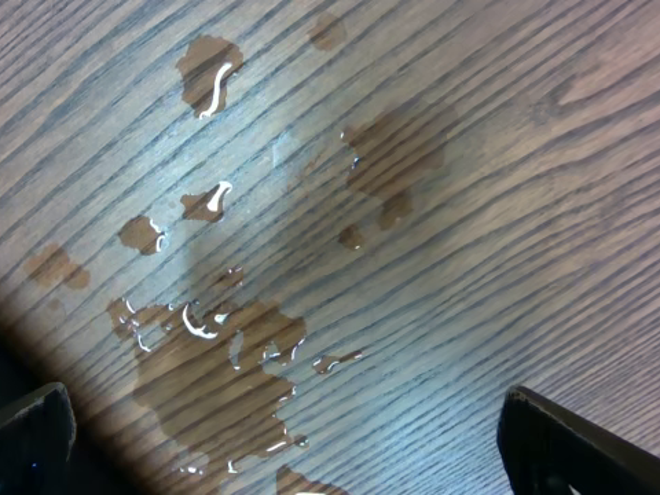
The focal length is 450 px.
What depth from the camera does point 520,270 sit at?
19.3cm

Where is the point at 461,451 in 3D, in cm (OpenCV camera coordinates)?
(5.8, 9.1, 20.6)

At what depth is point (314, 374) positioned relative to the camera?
0.193 m

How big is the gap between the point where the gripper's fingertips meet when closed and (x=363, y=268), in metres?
0.099

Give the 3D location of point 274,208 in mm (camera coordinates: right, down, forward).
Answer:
(-23, -16, 179)

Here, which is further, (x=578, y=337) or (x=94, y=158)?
(x=578, y=337)

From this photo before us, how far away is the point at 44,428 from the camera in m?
0.080

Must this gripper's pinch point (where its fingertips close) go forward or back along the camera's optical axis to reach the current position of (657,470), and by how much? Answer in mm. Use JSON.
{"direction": "back", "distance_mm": 29}

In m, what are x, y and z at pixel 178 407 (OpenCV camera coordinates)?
(-0.067, 0.071, 0.190)

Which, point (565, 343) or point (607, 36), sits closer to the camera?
point (607, 36)

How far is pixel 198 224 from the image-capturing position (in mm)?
177

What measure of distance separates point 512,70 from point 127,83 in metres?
0.148

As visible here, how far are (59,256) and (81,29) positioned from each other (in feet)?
0.295

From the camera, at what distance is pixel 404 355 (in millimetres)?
195

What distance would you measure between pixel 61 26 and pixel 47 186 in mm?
61

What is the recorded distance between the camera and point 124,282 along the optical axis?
0.585 feet

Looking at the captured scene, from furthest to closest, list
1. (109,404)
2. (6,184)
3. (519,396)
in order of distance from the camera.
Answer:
(109,404)
(6,184)
(519,396)

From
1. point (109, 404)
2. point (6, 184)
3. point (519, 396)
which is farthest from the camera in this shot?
point (109, 404)

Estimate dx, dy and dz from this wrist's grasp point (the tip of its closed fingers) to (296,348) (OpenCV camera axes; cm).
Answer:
(-0.5, 0.9, 9.6)

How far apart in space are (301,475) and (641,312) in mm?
162

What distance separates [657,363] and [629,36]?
13.5 centimetres

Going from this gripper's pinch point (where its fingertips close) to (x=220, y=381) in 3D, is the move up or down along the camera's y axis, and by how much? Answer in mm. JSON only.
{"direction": "down", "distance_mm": 24}

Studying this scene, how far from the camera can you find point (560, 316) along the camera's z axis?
198mm

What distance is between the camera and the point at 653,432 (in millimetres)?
212

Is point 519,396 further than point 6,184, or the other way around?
point 6,184

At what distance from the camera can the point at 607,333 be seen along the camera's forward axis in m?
0.201

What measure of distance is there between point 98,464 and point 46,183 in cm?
12.3
